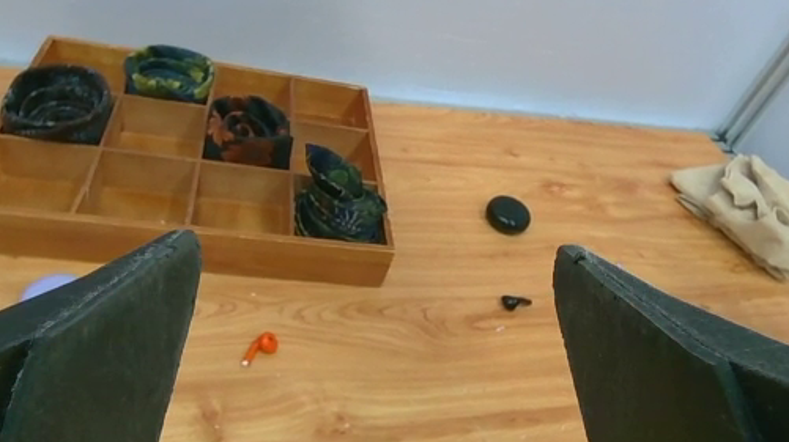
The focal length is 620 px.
Prompt: the orange-red earbud at 265,343 less than 8 in from the end effector fingertips
Return a boolean.
Response: false

